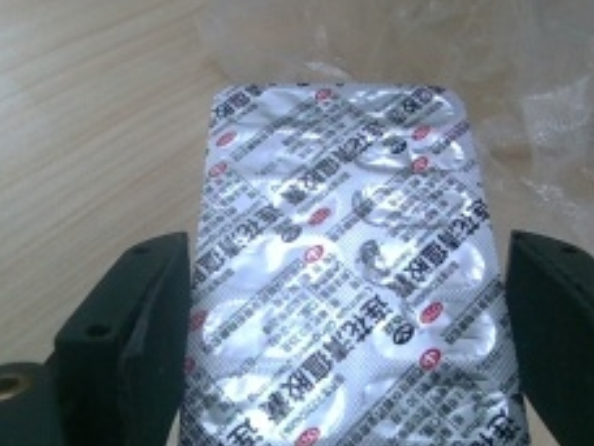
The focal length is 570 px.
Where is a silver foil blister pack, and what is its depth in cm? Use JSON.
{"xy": [350, 369], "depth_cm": 8.9}
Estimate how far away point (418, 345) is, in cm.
9.1
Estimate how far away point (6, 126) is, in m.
0.212
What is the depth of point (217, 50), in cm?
25.1
